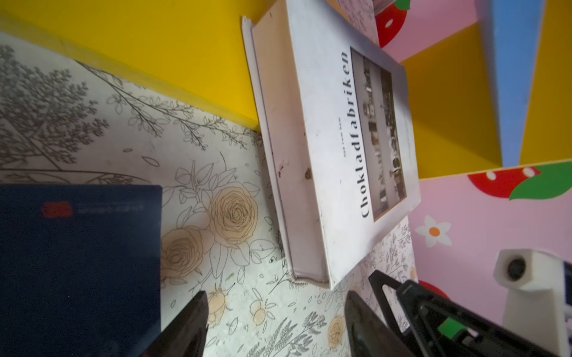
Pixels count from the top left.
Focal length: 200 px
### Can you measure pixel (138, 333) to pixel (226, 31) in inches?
Roughly 6.8 in.

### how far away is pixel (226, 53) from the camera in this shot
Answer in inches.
Somewhere near 5.5 in.

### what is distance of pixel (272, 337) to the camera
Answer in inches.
The camera is 5.8 in from pixel (272, 337).

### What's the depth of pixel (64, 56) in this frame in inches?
Depth: 3.7 in.

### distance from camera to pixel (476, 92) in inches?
It's about 10.7 in away.

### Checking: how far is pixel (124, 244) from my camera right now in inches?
Depth: 3.4 in.

